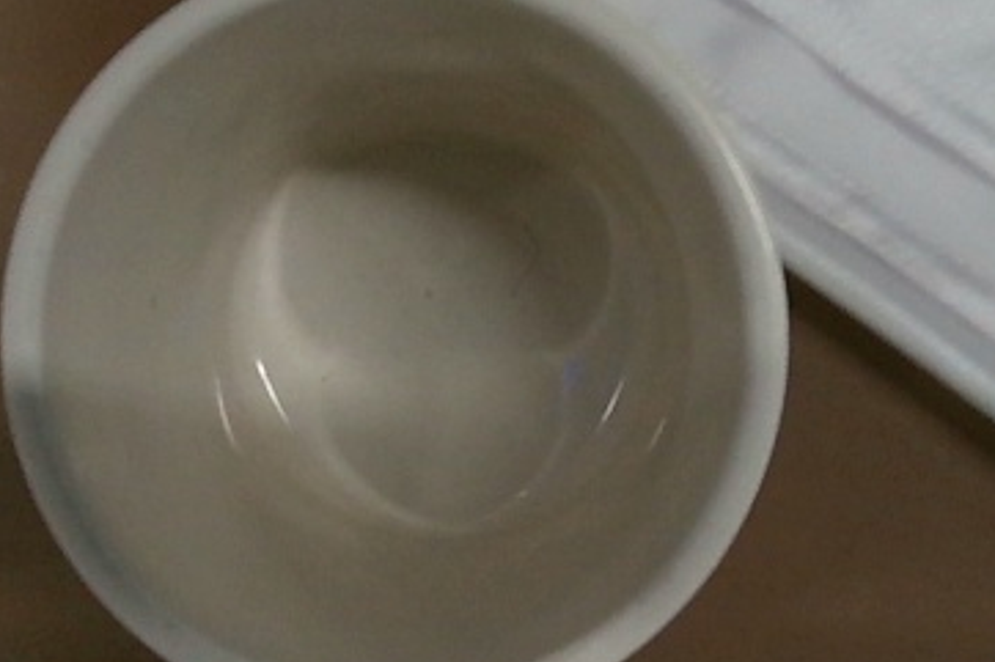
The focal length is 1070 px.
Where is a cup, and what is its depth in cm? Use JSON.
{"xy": [399, 300], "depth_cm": 19.7}
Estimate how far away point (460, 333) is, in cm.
19.7
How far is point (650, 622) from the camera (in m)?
0.126
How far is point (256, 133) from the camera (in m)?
0.165
